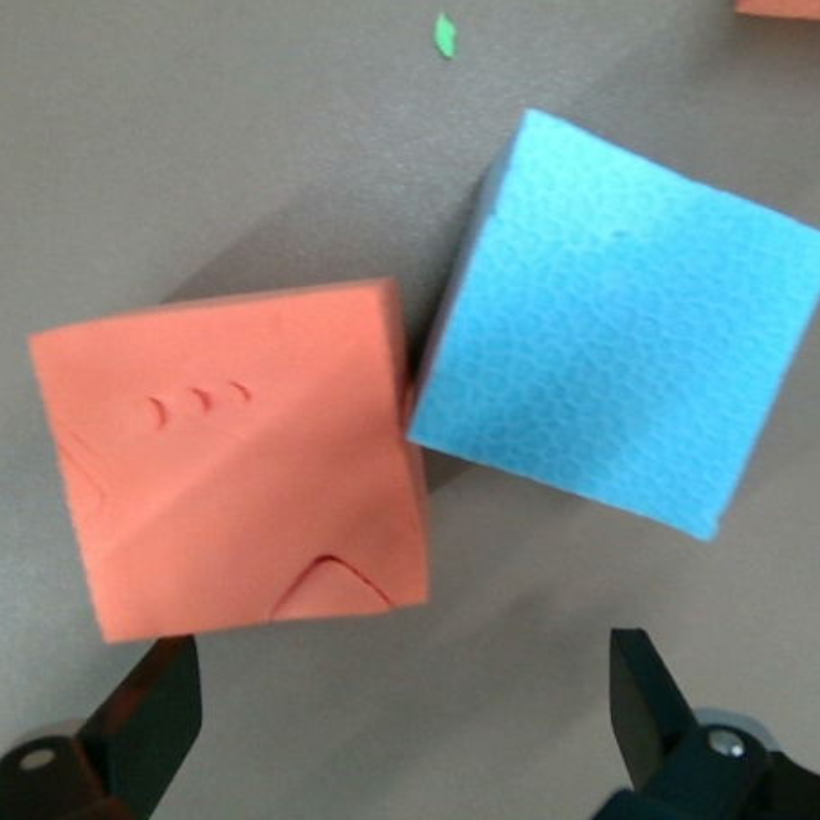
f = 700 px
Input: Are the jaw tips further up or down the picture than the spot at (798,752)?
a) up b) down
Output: a) up
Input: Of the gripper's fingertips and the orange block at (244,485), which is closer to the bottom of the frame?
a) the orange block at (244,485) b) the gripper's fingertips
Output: b) the gripper's fingertips
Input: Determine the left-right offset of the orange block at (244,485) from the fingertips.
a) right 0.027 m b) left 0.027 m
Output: b) left 0.027 m
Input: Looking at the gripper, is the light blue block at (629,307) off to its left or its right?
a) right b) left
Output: a) right
